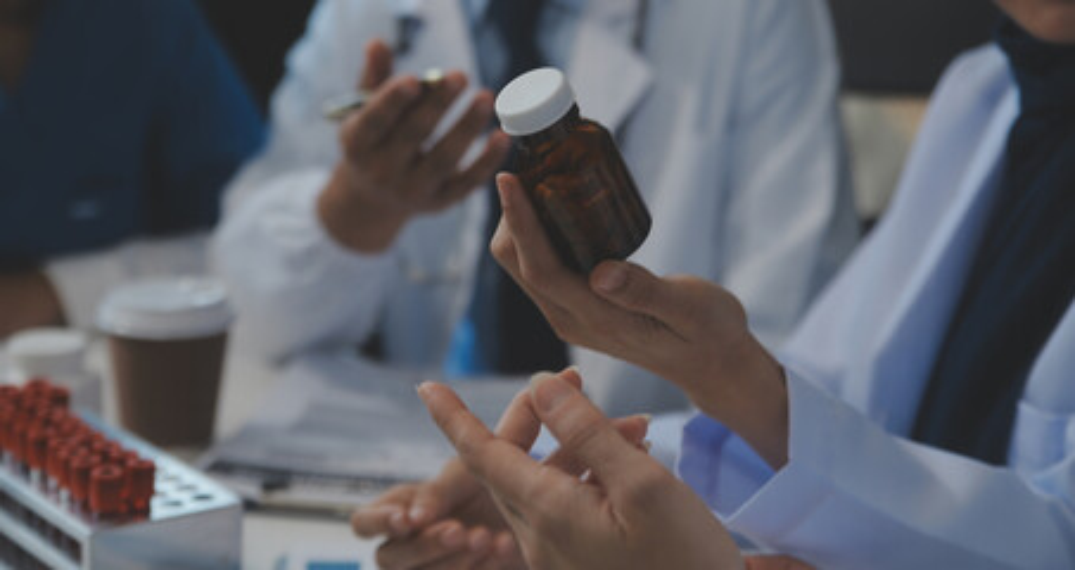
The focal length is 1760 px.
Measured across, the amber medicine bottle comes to 4.8 cm.
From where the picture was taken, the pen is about 124.8 cm away.
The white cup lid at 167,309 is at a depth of 116.7 cm.
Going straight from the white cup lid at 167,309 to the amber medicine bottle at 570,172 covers 41.6 cm.
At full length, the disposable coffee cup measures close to 11.2 cm.
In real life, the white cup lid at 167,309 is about 8.7 cm long.
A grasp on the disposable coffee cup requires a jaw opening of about 7.3 cm.
